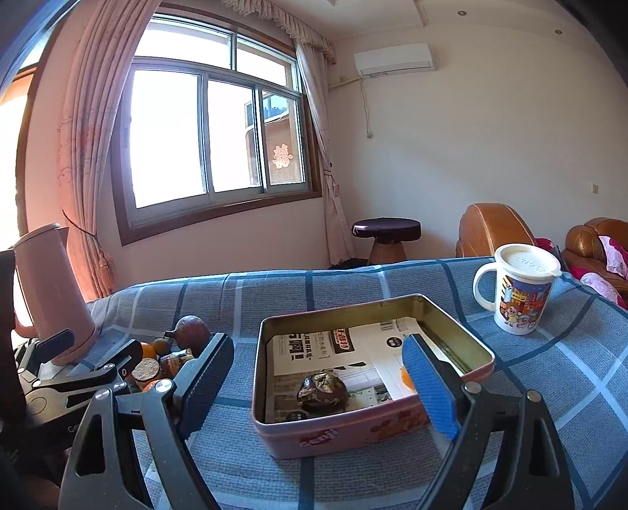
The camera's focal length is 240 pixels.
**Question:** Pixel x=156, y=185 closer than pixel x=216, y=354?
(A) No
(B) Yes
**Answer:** A

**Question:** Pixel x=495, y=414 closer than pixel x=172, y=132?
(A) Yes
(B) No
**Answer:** A

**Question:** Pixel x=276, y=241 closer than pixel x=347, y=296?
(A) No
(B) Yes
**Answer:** A

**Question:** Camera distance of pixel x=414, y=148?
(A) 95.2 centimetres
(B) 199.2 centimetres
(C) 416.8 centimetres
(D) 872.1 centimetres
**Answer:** B

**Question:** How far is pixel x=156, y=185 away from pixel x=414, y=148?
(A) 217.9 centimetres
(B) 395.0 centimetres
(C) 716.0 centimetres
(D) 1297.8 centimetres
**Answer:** A

